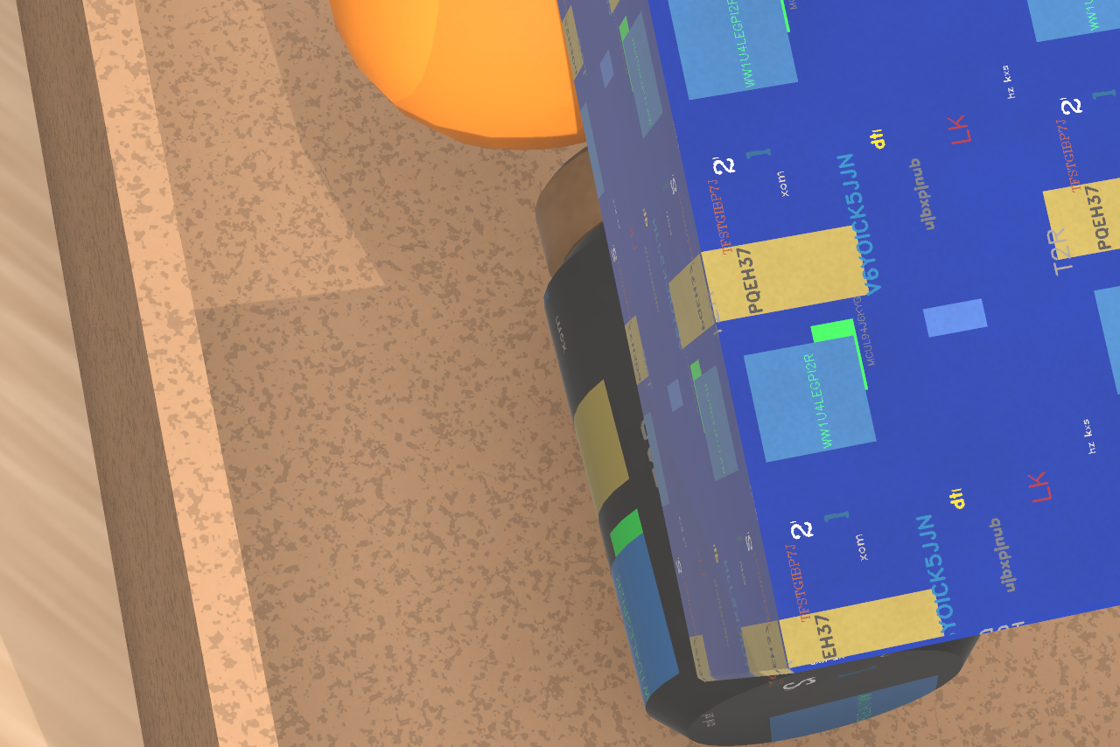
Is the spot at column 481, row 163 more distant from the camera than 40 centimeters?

yes

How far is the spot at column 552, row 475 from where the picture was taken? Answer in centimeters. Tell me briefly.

Around 47.0 centimeters.

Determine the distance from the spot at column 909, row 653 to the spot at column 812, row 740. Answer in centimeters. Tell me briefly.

Roughly 5.2 centimeters.

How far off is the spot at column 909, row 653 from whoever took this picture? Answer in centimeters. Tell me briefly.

41.1 centimeters, roughly.

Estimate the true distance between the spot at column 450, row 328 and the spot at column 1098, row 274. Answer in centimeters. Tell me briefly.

It's about 16.7 centimeters.

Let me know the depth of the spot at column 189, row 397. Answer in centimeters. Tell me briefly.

33.6 centimeters or so.

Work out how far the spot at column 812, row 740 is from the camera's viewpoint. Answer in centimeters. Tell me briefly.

The spot at column 812, row 740 sits about 45.7 centimeters away.

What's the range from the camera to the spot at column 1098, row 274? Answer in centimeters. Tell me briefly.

Looks like 34.2 centimeters.

